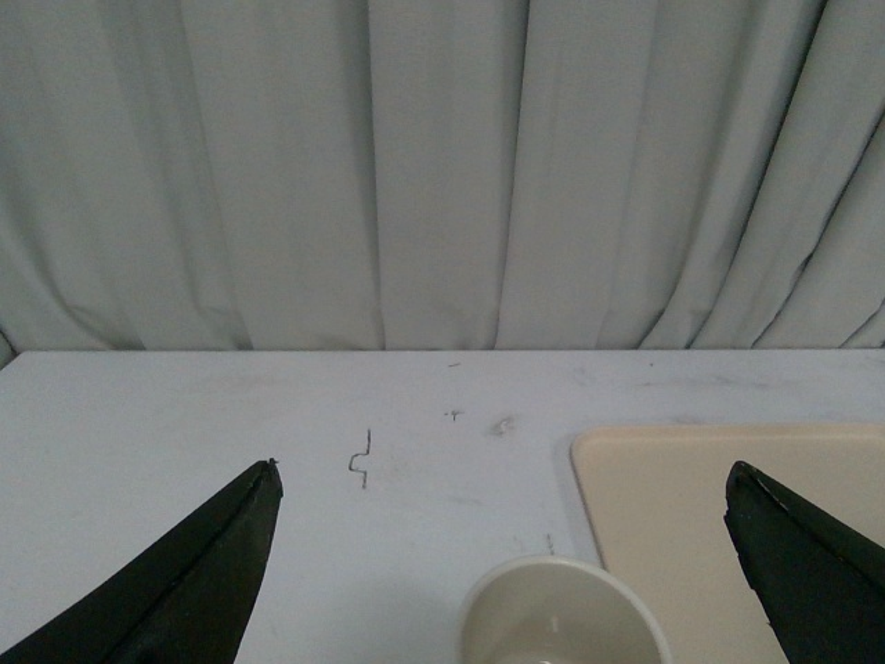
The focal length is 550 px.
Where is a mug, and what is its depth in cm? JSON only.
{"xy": [560, 616], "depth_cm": 30.3}
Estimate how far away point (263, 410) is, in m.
0.52
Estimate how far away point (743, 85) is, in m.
0.44
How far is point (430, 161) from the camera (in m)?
0.46
